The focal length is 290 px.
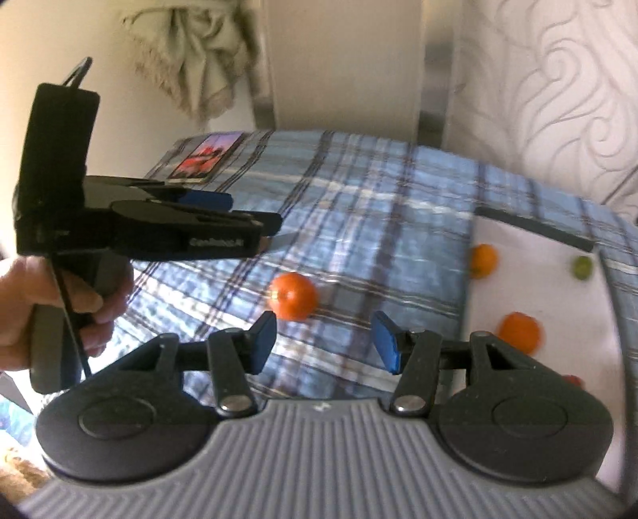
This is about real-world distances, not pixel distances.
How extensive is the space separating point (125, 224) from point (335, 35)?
0.473 m

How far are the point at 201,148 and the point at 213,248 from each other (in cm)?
40.2

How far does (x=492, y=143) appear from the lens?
0.476 meters

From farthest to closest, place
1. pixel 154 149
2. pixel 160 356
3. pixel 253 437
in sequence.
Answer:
pixel 154 149 > pixel 160 356 > pixel 253 437

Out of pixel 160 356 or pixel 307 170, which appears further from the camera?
pixel 307 170

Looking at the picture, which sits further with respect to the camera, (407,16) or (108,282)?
(407,16)

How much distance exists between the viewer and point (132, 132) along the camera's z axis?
44.6 cm

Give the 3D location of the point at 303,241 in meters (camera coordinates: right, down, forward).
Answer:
(-0.021, -0.004, 0.304)

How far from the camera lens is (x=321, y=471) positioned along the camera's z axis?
38 millimetres

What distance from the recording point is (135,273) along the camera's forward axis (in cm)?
27.9

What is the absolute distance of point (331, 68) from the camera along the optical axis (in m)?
0.460

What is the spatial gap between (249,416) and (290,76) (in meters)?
0.571

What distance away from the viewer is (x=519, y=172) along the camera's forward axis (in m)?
0.484

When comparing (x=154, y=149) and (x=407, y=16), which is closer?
(x=407, y=16)

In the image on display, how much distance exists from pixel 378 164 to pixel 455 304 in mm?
229

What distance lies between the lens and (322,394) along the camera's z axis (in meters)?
0.190

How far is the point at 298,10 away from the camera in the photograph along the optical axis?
1.308 feet

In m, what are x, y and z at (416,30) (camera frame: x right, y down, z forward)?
(0.145, -0.336, 0.358)

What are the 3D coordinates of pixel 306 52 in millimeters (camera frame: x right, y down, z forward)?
(-30, -346, 453)

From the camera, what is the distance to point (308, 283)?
0.750 feet

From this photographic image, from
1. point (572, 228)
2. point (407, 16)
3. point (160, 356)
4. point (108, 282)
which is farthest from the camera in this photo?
point (407, 16)

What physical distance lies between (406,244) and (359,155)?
0.564 feet

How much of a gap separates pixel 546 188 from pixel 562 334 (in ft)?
0.830
